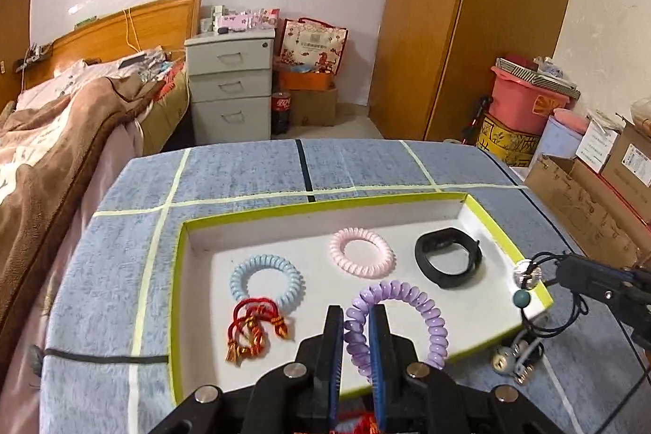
**Question:** What's the range from the camera to the wooden wardrobe at [448, 39] (centimeters)? Reply in plain English.
**Answer:** I'd say 81.9 cm.

**Question:** Which one is closer up, the blue cloth at [258, 173] or the pink coil at [344, 236]? Reply in plain English.
**Answer:** The pink coil.

**Question:** Give the depth of the black wristband at [441, 239] relative to the camera. (Unit: centimeters) Reply in plain English.
**Answer:** Depth: 25.4 cm.

**Question:** How wide do my fingers need to spread to hold the pink coil at [344, 236] (centimeters)? Reply in plain English.
**Answer:** I'd put it at 5.5 cm.

